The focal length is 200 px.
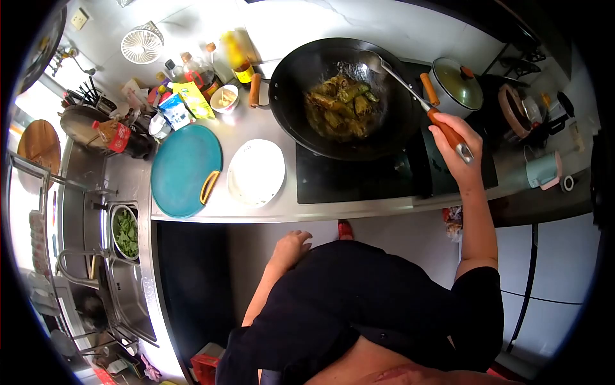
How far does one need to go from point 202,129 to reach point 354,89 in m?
0.551

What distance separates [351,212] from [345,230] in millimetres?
731

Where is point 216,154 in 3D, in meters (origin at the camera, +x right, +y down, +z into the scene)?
(-0.308, -0.088, 0.627)

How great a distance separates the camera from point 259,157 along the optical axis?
589mm

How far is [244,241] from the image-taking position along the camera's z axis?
1.139 metres

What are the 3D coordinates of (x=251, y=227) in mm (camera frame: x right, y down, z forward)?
(-320, 278, 1110)

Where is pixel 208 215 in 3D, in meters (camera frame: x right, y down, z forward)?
(-0.326, 0.118, 0.597)

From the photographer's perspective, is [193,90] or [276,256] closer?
[276,256]

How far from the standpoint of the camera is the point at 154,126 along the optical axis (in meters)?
0.600

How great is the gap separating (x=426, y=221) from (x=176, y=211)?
4.798ft

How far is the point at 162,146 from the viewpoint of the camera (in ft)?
2.183

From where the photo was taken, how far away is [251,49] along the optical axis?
1.874ft

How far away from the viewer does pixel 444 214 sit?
118.5cm

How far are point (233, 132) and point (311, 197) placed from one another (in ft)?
1.216

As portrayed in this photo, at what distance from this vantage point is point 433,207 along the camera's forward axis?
550mm

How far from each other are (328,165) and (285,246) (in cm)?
26.3

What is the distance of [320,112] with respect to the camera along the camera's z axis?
532 mm

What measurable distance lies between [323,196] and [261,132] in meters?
0.329

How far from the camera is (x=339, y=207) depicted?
582mm

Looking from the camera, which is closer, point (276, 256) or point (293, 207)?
point (276, 256)
